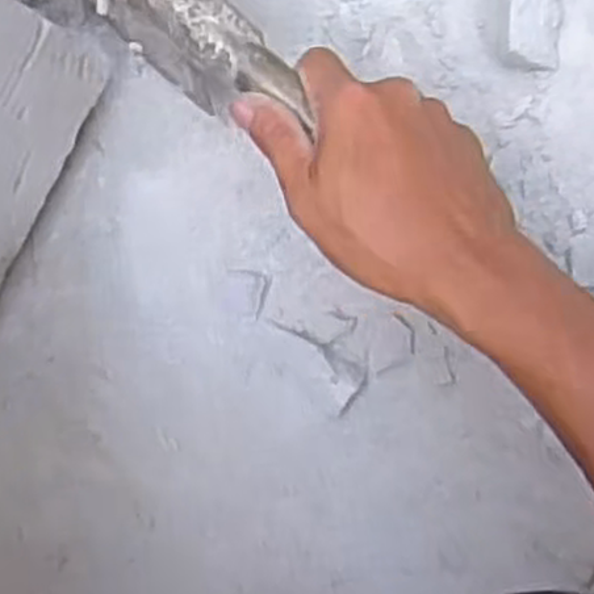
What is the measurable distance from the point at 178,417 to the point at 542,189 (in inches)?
9.80

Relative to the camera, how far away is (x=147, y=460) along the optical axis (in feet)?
1.95

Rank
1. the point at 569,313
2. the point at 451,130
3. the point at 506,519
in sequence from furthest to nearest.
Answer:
the point at 506,519 > the point at 451,130 > the point at 569,313

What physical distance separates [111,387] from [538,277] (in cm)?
28.3

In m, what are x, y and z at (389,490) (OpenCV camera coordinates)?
(0.053, 0.108, 0.590)

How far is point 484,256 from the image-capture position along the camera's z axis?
1.348 ft

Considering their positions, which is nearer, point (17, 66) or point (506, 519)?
point (17, 66)

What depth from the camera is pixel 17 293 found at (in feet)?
1.95

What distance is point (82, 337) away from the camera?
593 mm

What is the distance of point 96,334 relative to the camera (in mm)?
593

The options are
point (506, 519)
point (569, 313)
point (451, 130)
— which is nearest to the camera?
point (569, 313)

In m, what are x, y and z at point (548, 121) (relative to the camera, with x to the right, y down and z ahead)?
(0.149, -0.104, 0.578)

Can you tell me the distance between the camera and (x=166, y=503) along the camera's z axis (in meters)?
0.59

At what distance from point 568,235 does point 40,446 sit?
32.8cm

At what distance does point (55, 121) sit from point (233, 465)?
220mm

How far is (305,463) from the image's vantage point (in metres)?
0.59

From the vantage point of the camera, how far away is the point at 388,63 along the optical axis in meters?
0.57

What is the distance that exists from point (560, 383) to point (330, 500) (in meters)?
0.23

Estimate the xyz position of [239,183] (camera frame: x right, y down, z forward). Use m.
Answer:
(-0.034, -0.068, 0.592)

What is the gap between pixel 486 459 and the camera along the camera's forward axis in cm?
58.9

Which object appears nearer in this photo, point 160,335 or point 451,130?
point 451,130

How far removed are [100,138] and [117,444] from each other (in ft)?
0.58

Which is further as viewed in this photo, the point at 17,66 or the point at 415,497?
the point at 415,497
